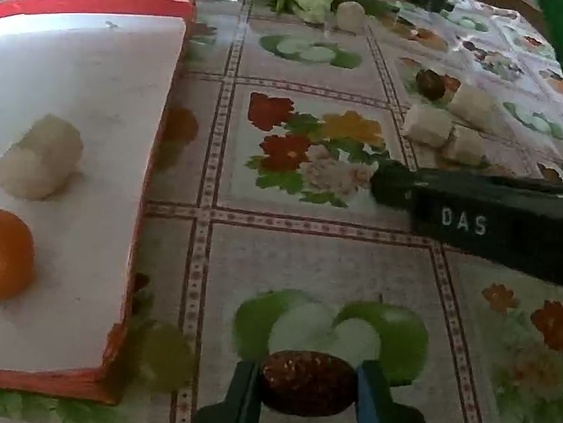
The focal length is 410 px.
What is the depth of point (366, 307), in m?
0.18
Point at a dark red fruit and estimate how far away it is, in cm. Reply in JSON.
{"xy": [308, 384], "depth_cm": 11.0}
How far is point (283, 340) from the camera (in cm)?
16.1
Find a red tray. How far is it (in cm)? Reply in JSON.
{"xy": [128, 275], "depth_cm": 12.6}
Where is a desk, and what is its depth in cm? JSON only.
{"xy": [312, 235], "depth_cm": 19.4}
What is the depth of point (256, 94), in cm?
24.7
